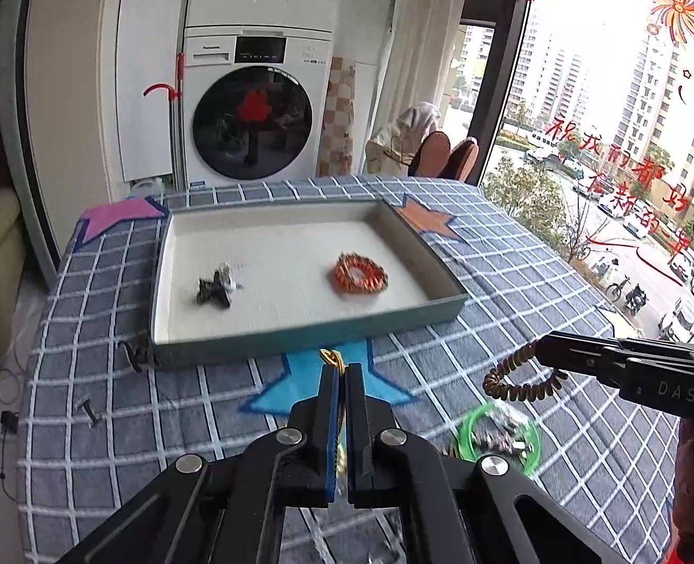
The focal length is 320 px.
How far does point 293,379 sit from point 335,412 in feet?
0.531

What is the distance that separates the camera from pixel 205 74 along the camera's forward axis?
36.45 inches

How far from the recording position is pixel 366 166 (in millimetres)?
1185

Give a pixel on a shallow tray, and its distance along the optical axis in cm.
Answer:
[194, 346], 21.7 cm

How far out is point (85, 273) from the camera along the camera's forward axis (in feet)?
0.953

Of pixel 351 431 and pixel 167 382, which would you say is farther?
pixel 167 382

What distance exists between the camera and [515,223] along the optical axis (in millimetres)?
573

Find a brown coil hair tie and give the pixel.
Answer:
(517, 382)

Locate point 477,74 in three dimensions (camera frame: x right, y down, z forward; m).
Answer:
(0.571, -0.911, 1.113)

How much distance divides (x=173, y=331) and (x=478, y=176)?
1310 millimetres

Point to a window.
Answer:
(626, 116)

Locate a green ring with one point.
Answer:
(499,437)

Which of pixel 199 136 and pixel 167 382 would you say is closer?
pixel 167 382

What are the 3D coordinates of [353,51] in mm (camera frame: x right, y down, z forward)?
(33, -1088, 1237)

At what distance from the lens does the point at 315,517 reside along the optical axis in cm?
16.3

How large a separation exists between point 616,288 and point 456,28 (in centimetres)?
113.4

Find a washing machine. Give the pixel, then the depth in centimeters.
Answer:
[256,106], 109.8 centimeters

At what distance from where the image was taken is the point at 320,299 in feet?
1.042

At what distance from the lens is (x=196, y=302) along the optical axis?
0.939 feet

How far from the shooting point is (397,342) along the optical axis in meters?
0.293

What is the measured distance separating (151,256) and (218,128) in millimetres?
985

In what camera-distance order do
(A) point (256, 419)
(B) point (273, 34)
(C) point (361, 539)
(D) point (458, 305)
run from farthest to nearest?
(B) point (273, 34) > (D) point (458, 305) > (A) point (256, 419) > (C) point (361, 539)

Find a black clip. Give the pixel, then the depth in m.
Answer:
[217, 287], 0.284 m
